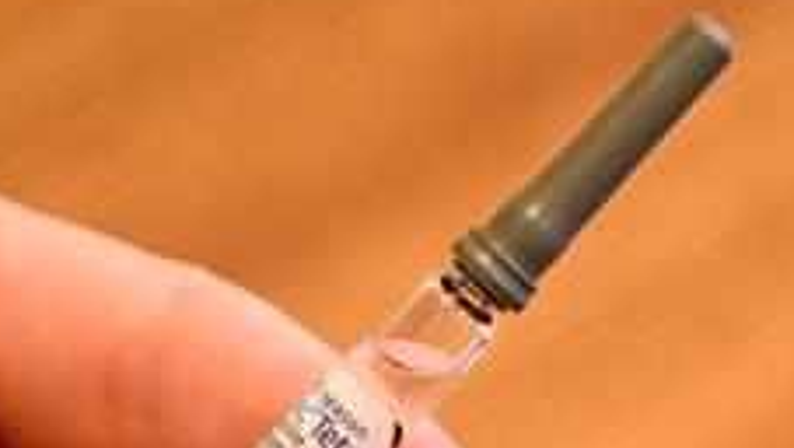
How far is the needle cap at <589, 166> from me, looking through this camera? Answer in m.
0.26 metres

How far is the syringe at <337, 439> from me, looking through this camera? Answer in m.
0.28 metres

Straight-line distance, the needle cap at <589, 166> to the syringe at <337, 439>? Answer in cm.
3 centimetres

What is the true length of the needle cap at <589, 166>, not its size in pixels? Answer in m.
0.03 metres

